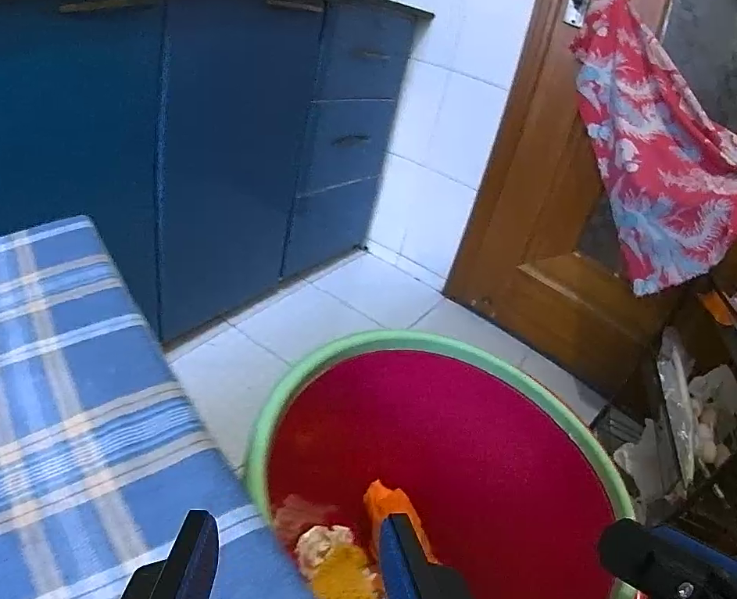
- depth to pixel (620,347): 117.1 centimetres.
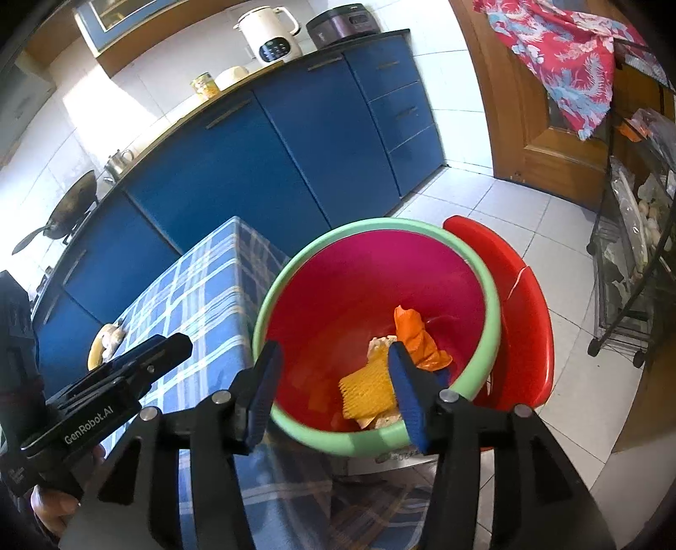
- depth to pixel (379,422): 30.4 centimetres.
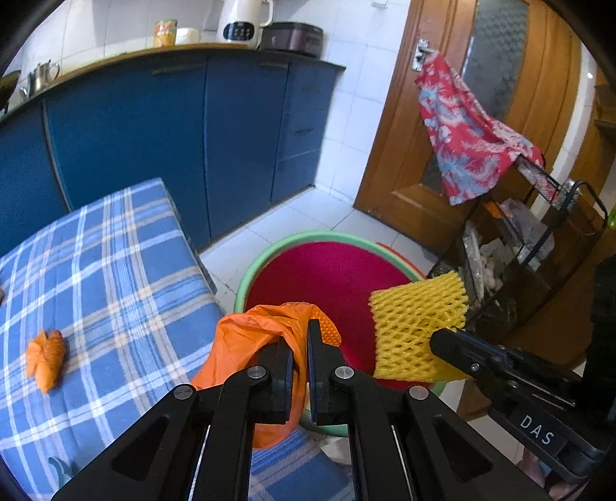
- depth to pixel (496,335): 60.0 centimetres.
